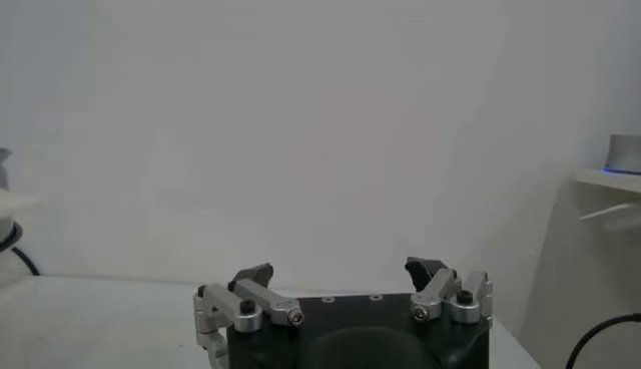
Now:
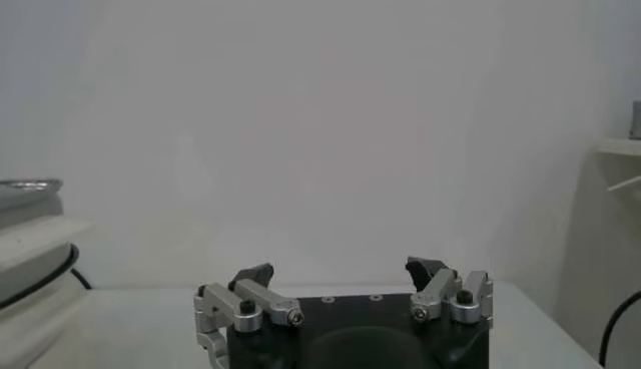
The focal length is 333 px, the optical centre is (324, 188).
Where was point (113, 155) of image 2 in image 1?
[81, 133]
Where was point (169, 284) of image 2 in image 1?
[128, 276]
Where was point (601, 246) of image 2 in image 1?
[569, 273]
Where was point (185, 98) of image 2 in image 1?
[167, 82]
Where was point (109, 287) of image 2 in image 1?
[61, 274]
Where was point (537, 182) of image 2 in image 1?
[514, 205]
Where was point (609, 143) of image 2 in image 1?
[585, 173]
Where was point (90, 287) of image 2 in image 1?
[39, 273]
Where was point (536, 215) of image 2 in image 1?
[511, 237]
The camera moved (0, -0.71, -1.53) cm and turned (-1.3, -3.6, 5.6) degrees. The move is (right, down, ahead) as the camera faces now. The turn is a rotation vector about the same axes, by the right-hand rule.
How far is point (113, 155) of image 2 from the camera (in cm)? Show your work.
Match in image 1: (81, 133)
Lens distortion: small
With the camera's turn undone = (81, 133) rotated by (1.3, 3.6, -5.6) degrees = (107, 150)
Shift in x = 107 − 113 = -6 px, too small to triangulate
Estimated depth ≈ 52.8 cm
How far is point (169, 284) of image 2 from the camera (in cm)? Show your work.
Match in image 1: (128, 276)
Lens distortion: small
With the camera's turn undone = (128, 276) rotated by (1.3, 3.6, -5.6) degrees = (165, 282)
Shift in x = 165 − 169 = -4 px, too small to triangulate
Estimated depth ≈ 57.4 cm
